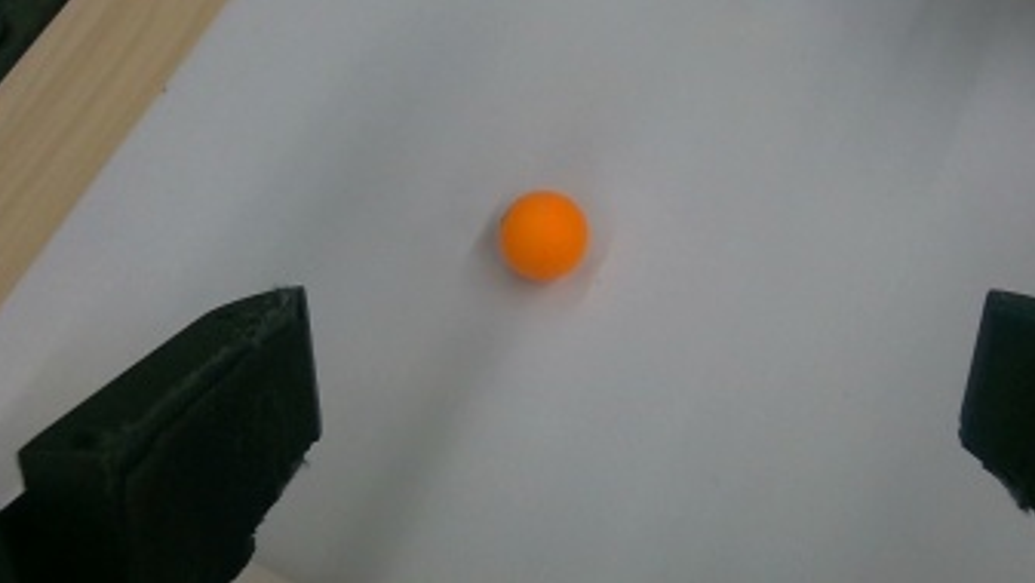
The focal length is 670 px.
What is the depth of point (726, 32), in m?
0.366
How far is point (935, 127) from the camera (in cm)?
34.8
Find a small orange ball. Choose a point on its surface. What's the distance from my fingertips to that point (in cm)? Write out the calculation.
Where the fingertips would meet: at (637, 311), depth: about 11.4 cm
Small orange ball: at (542, 228), depth: about 29.0 cm
Forward = object depth - fingertip depth = 29.0 - 11.4 = 17.6 cm
Right of the fingertips: about -2.6 cm
Down from the fingertips: about -2.4 cm
Total distance = sqrt(forward^2 + right^2 + down^2) = sqrt(17.6^2 + (-2.6)^2 + (-2.4)^2) = 18.0 cm
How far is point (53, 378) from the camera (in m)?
0.314
